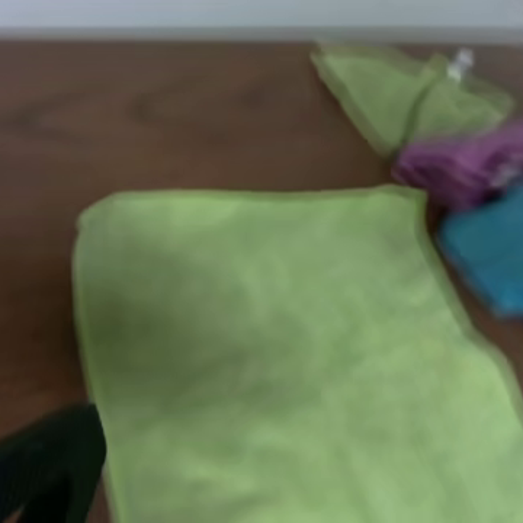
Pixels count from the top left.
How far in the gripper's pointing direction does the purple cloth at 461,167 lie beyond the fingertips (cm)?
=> 35.0
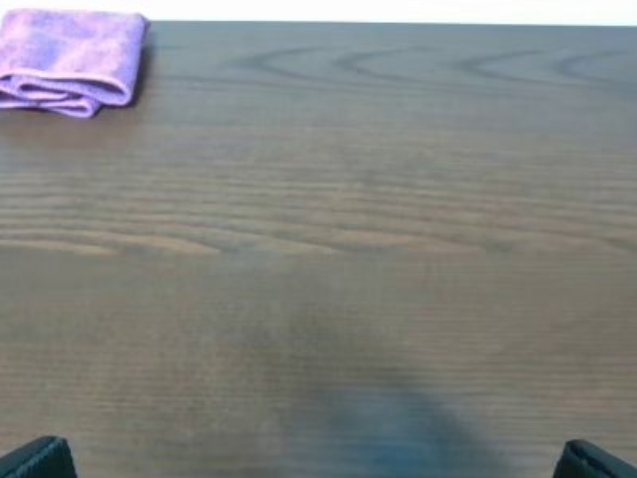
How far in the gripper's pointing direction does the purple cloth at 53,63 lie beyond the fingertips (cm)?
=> 36.4
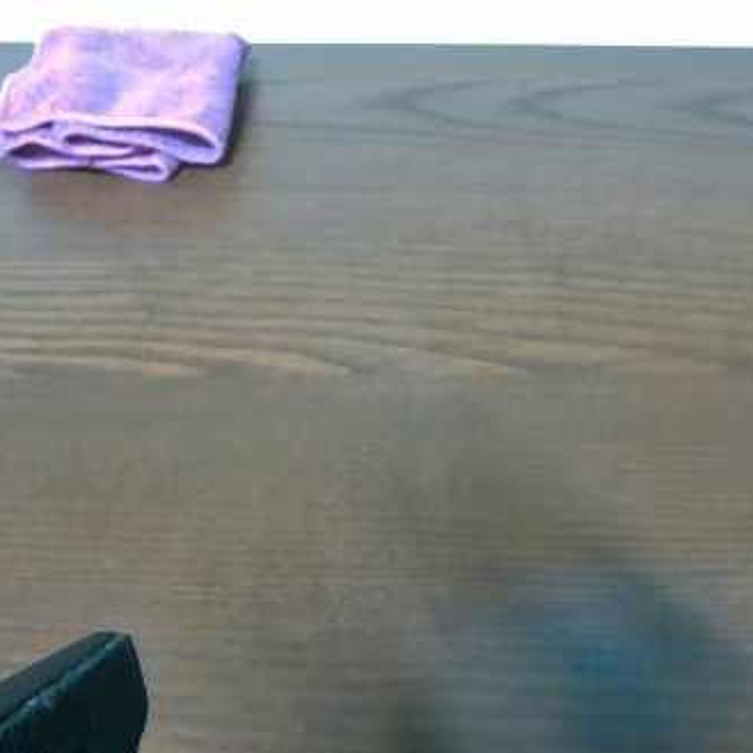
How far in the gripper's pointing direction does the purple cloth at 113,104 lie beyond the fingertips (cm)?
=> 36.5
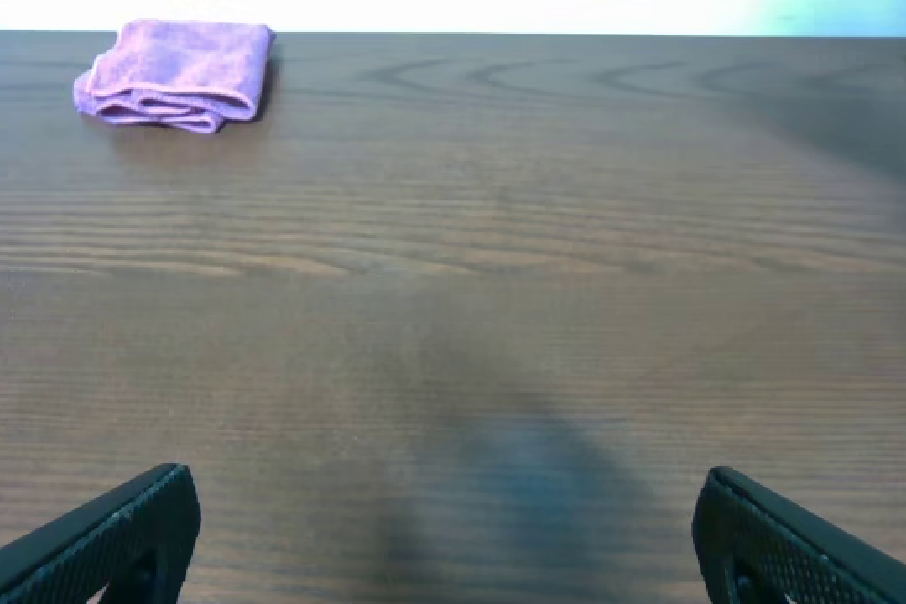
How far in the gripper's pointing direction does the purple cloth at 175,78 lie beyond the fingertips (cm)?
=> 36.3
